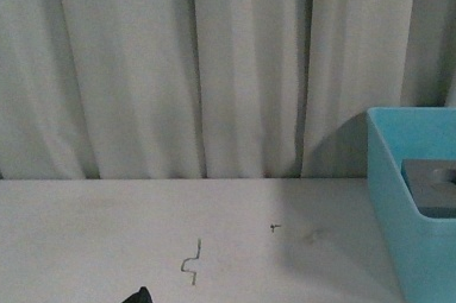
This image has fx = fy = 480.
How far does the TCP still need to travel forward to reach the level of the cube at (449, 189)?
0.325 m
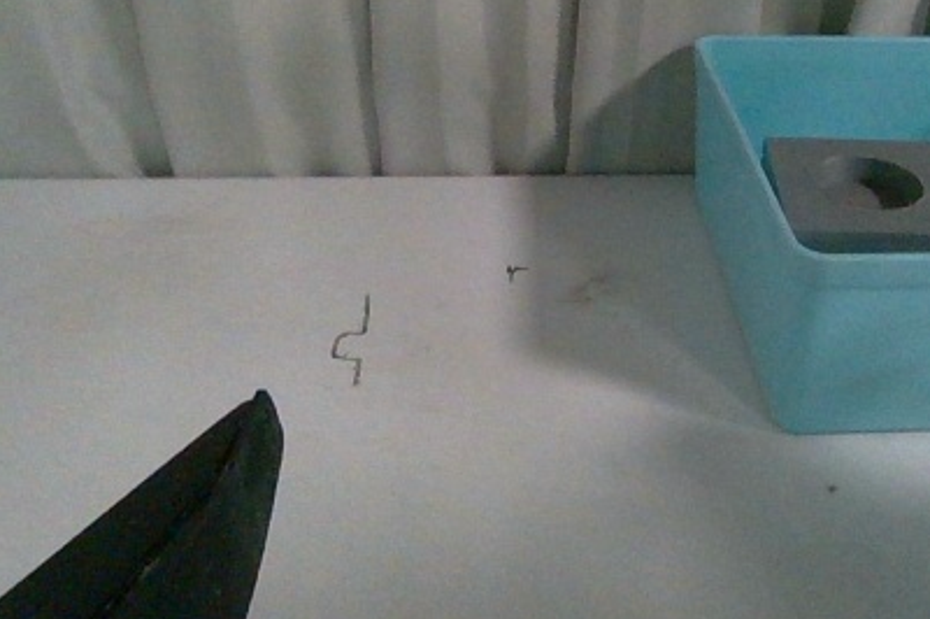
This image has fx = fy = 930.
How far does the TCP still need to travel forward to reach the level of the cube at (852, 194)?
0.328 m
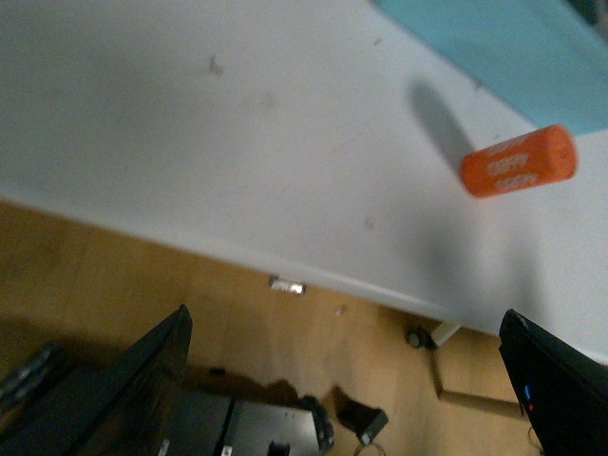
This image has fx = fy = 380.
How far does the TCP still need to travel forward to reach the level of the orange cylinder?
0.205 m
